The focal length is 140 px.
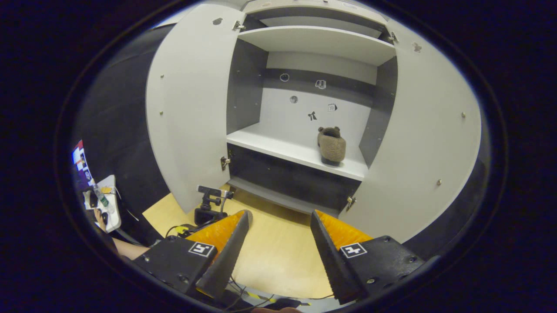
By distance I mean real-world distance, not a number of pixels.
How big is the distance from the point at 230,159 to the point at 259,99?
341mm

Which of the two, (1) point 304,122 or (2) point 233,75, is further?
(1) point 304,122

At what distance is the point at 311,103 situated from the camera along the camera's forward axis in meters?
0.547

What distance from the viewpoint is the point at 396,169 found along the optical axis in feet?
0.648

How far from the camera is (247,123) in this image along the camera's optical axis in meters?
0.582

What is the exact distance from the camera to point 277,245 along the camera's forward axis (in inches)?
16.04

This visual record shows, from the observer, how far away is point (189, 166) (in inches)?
13.17

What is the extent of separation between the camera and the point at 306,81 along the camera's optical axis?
1.657 ft

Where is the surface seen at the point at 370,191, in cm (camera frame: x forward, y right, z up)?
(27.8, 22.1, -8.7)

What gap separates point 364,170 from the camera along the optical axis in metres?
0.366

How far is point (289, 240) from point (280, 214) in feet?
0.440

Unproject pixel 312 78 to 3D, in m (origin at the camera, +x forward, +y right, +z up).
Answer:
(0.487, 0.138, 0.396)

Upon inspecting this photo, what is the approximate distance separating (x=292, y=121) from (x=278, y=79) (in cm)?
23.8

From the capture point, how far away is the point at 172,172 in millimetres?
279

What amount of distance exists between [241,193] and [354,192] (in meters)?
0.480

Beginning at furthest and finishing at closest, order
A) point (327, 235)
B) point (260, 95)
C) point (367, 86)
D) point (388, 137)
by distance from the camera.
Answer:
point (260, 95)
point (367, 86)
point (388, 137)
point (327, 235)

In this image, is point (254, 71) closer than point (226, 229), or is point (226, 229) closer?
point (226, 229)

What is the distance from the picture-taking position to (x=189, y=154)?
12.86 inches

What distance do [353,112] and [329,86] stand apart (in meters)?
0.161

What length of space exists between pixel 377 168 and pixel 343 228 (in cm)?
25.5

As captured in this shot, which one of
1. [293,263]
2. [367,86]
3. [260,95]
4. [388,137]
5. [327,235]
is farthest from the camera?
[260,95]

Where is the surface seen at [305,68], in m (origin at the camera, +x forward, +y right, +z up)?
(0.473, 0.110, 0.449)

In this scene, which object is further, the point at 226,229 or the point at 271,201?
the point at 271,201
